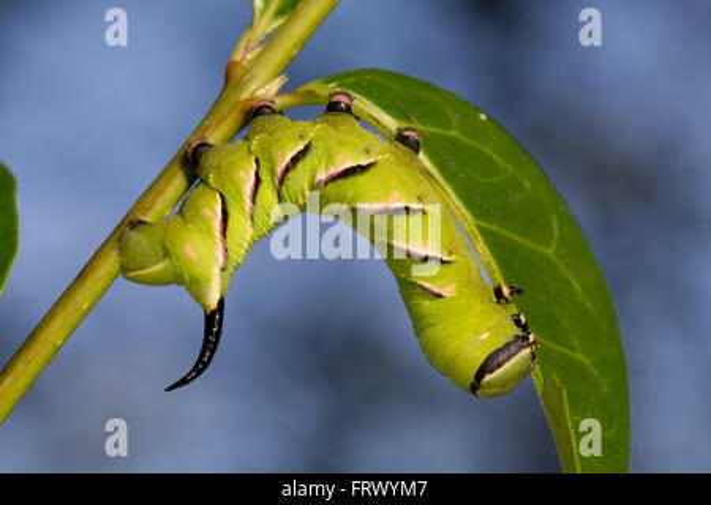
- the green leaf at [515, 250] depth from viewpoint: 14.7 cm
